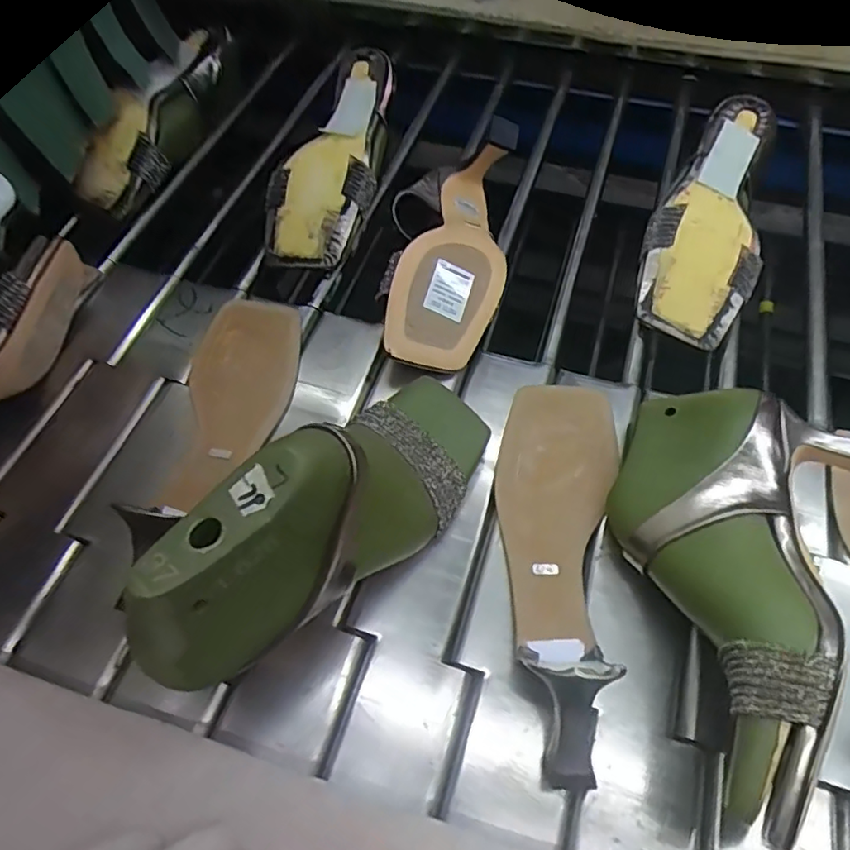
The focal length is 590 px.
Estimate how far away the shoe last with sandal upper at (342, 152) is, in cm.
52.2
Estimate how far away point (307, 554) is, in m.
0.28
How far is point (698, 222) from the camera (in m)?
0.45
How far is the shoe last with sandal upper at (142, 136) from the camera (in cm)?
55.6
